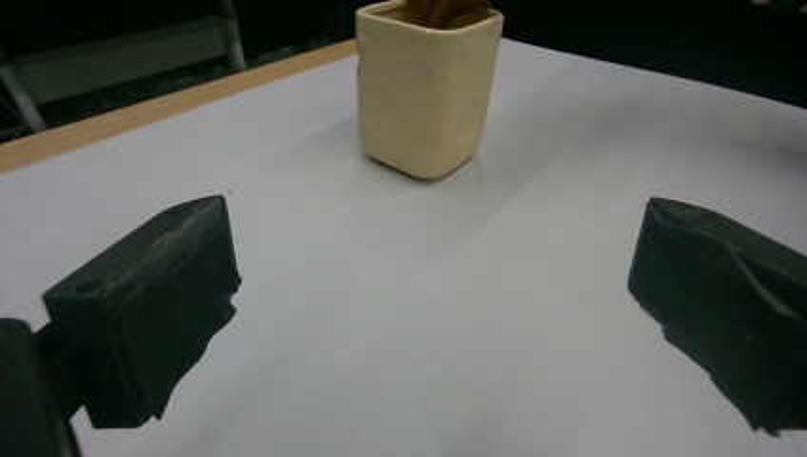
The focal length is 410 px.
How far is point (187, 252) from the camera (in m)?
0.070
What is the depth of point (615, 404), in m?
0.189
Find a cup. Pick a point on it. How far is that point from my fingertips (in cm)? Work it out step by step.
Where the fingertips would meet: pixel (440, 236), depth ≈ 11.2 cm
Cup: pixel (429, 88), depth ≈ 26.6 cm
Ahead = object depth - fingertip depth = 26.6 - 11.2 = 15.4 cm
Right of the fingertips ≈ 0.6 cm
Down from the fingertips ≈ -9.2 cm
Straight-line distance = √(ahead² + right² + down²) = √(15.4² + 0.6² + (-9.2)²) = 17.9 cm
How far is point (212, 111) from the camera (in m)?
0.398
